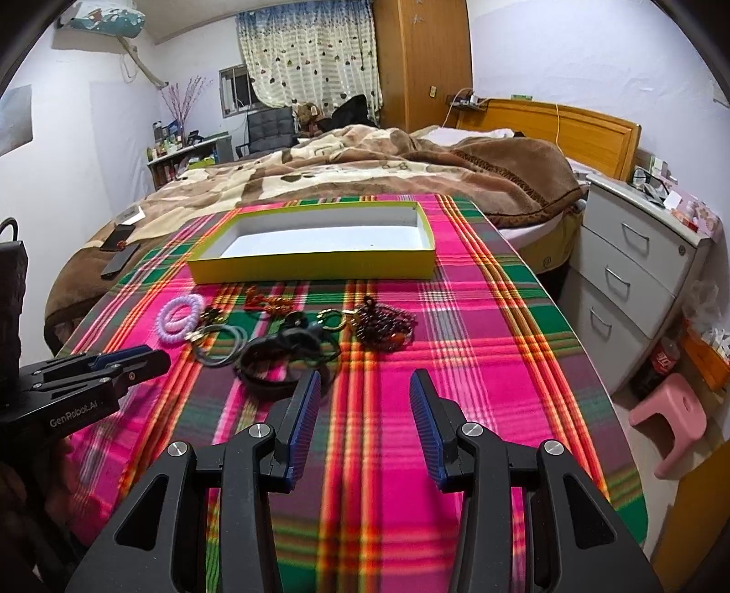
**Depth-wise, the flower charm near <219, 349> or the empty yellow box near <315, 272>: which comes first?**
The flower charm.

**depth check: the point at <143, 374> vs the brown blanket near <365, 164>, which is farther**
The brown blanket near <365, 164>.

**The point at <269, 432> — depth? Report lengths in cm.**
About 7.5 centimetres.

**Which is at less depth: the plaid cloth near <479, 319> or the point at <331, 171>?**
The plaid cloth near <479, 319>.

